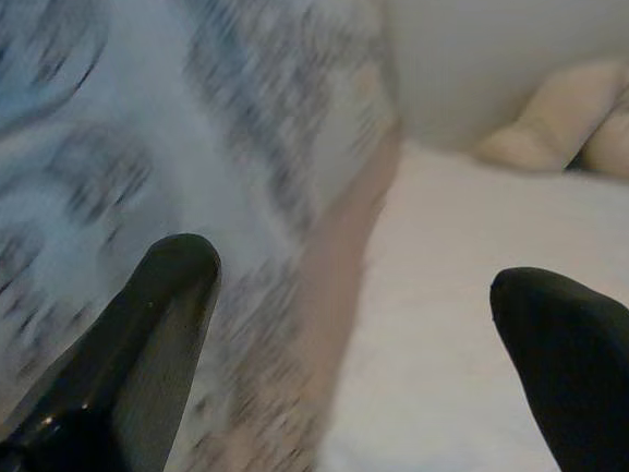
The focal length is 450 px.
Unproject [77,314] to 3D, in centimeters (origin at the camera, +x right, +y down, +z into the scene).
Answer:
(-8.5, 2.8, 16.2)

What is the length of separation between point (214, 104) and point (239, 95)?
0.136ft

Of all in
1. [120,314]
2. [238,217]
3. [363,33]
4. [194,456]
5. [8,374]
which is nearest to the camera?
[120,314]

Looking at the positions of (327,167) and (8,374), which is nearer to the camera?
(8,374)

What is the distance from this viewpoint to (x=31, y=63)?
158 millimetres

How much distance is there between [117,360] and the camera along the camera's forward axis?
6.1 cm

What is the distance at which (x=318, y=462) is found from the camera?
1.051ft

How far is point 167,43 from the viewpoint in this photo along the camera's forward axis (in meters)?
0.235

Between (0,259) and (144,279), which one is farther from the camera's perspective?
(0,259)

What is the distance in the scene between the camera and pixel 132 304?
0.072 metres

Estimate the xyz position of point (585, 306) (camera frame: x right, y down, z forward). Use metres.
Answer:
(0.046, 0.012, 0.074)

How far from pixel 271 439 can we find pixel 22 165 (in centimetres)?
21.5

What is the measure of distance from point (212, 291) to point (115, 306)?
0.091ft

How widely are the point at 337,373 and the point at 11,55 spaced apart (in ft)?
1.066

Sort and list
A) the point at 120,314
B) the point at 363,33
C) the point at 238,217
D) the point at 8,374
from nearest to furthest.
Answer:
the point at 120,314 < the point at 8,374 < the point at 238,217 < the point at 363,33

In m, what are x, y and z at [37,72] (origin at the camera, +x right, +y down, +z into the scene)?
(-0.099, -0.058, 0.160)

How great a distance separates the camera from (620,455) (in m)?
0.064

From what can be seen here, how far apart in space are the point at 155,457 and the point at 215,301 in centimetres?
3.8

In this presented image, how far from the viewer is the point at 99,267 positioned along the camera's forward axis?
17.2 centimetres

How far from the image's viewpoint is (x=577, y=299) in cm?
7.7

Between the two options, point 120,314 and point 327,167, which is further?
point 327,167

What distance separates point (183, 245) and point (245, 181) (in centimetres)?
22.4

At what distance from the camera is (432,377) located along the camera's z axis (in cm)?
40.6
